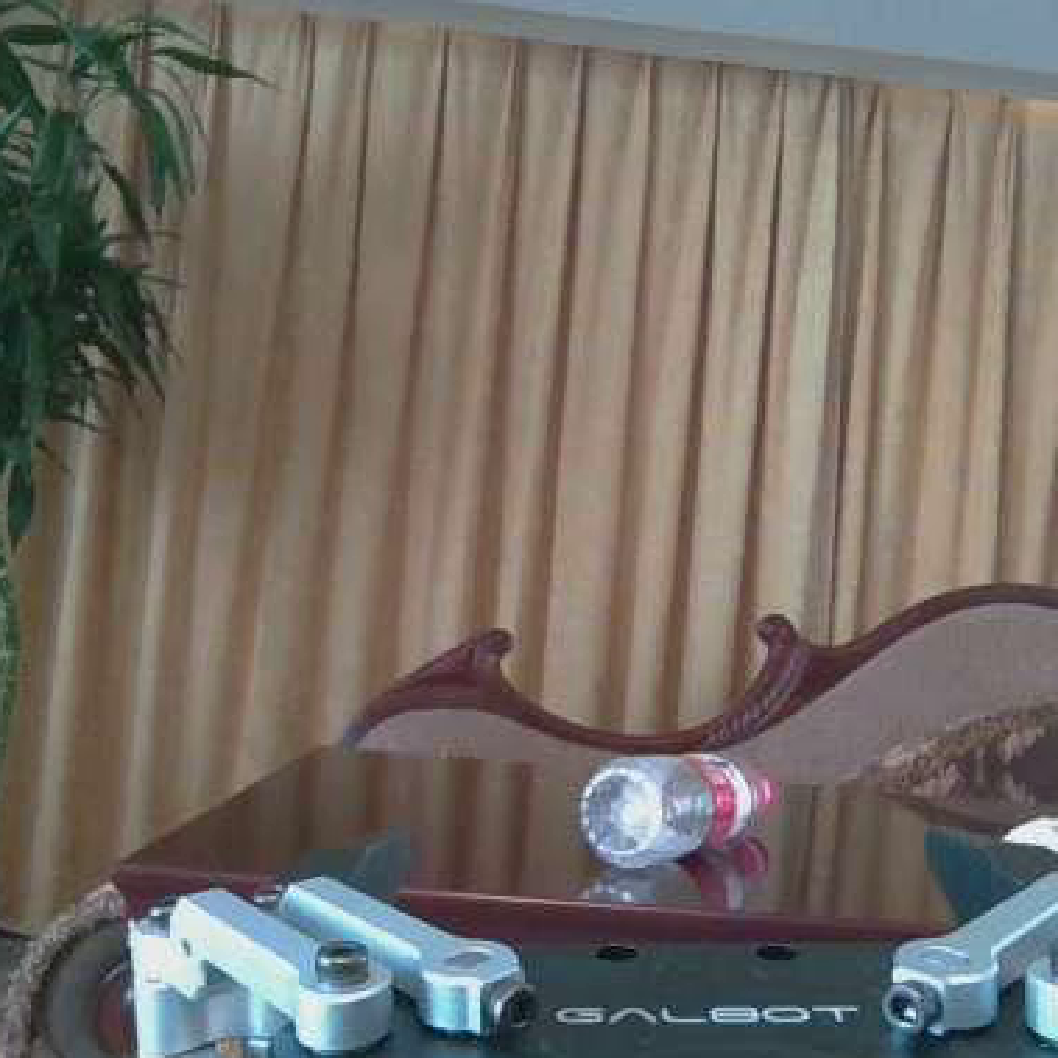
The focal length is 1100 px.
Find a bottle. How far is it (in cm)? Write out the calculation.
Location: (651, 810)
Edge pixels: (674, 758), (679, 855)
Apparent size = √((679 - 674)² + (855 - 758)²) = 97 px
Physical size ≈ 5.7 cm
Distance = focal length · physical size / apparent size = 1100 · 5.7 / 97 = 64.6 cm
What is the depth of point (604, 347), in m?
2.757
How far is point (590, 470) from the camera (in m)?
2.752
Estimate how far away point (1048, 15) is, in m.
2.324
